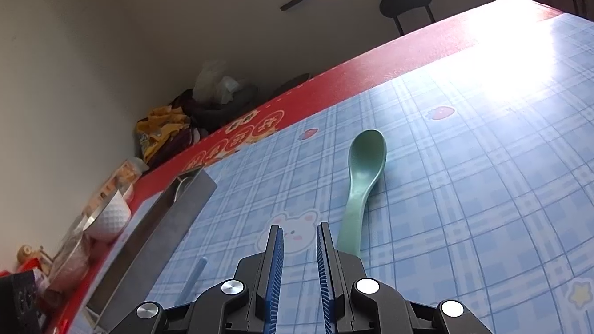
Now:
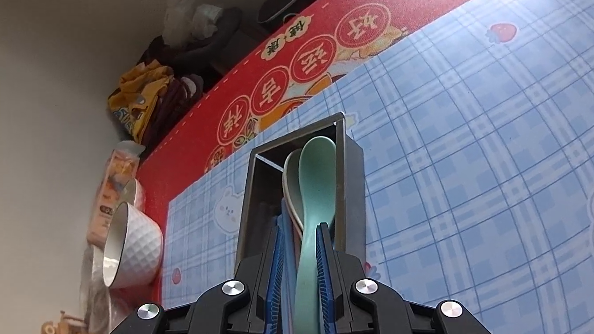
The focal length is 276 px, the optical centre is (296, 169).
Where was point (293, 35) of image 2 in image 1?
[244, 121]
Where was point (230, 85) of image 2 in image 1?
[204, 142]
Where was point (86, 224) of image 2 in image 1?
[86, 200]
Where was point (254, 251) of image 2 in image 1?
[154, 215]
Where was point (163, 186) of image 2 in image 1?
[146, 190]
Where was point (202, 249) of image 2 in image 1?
hidden
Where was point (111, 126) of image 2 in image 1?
[132, 143]
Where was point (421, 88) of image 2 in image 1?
[254, 161]
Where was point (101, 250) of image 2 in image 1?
[87, 217]
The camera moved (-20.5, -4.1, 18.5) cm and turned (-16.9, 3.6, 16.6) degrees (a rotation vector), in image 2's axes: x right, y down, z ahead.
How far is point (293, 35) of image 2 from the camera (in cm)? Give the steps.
Same point in image 1: (244, 121)
Lens distortion: too large to triangulate
Estimated depth: about 37.3 cm
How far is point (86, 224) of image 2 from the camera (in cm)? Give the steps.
Same point in image 1: (86, 200)
Lens distortion: too large to triangulate
Estimated depth: about 61.4 cm
